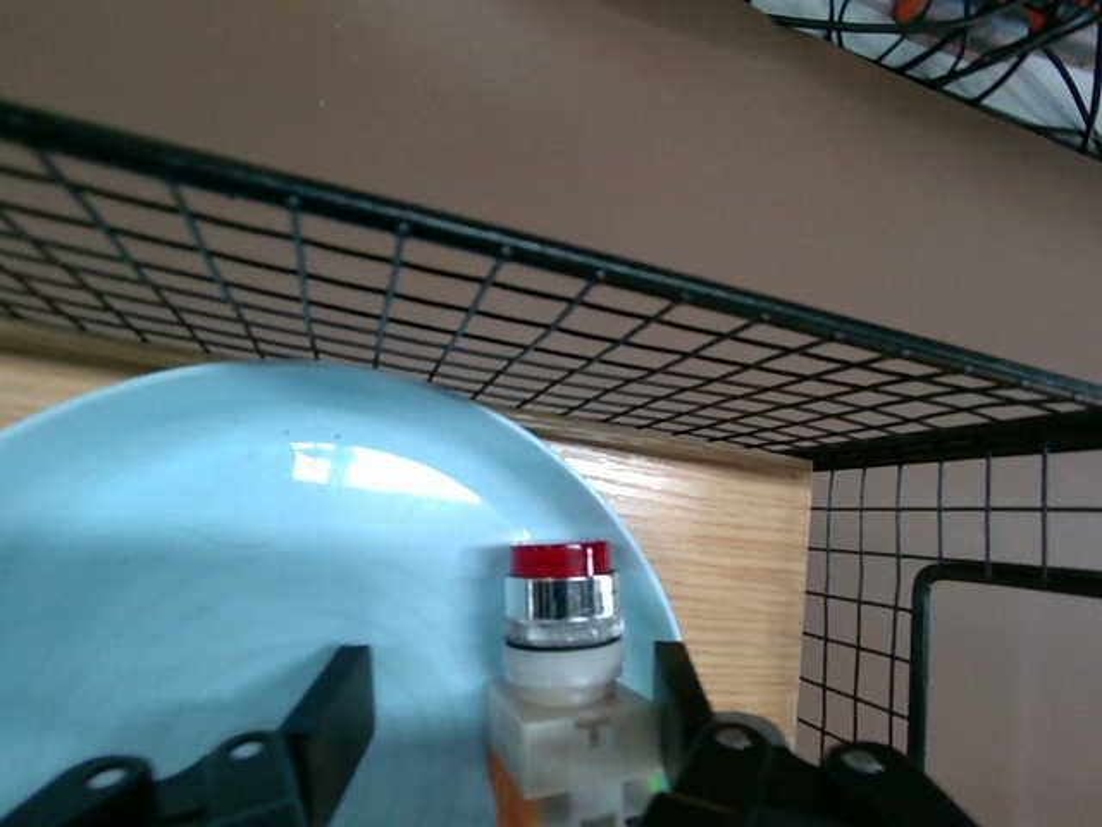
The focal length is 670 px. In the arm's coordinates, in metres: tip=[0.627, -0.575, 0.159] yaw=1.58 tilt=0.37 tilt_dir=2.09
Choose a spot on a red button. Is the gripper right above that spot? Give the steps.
Red button: at (562, 662)
Where the gripper would land: (514, 673)
Error right in the image ~ 0.003 m
Error up in the image ~ 0.009 m
Image right, in the arm's axes = (cos(yaw), sin(yaw)) = (cos(1.58), sin(1.58)) = (-0.009, 1.000)
Image up, in the arm's axes = (-sin(yaw), cos(yaw)) = (-1.000, -0.009)
Move = error right * image right + error up * image up = 0.003 * (-0.009, 1.000) + 0.009 * (-1.000, -0.009) = (-0.009, 0.003) m
Target = tip + move = (0.627, -0.575) + (-0.009, 0.003) = (0.618, -0.572) m
Length of the move = sqrt((-0.009)**2 + 0.003**2) = 0.009 m
Lined up (within 0.02 m)? 0.009 < 0.02, so yes
